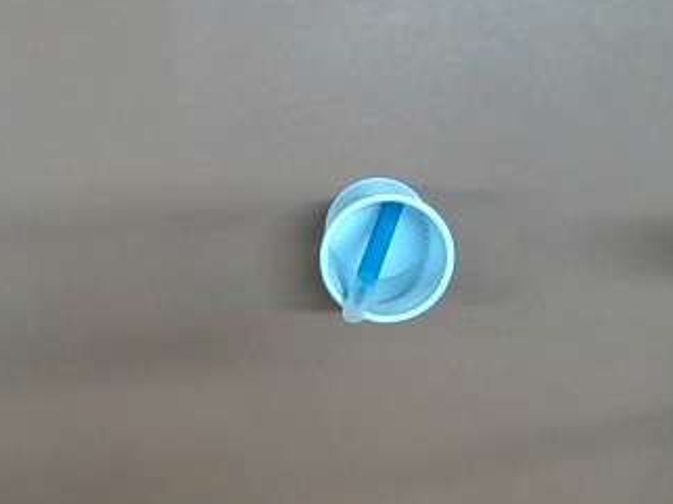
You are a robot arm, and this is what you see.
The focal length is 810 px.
Less than 100 centimeters between the lens and the cup at (421,266)?
Yes.
What's the distance to the marker at (373,254) from the camera position? Measure in centimeters.
59.5 centimeters.
The point at (274,210): less than 82 centimeters from camera?
Yes.
Given 91 centimeters, is the point at (362,429) nearer the camera than that?
Yes.
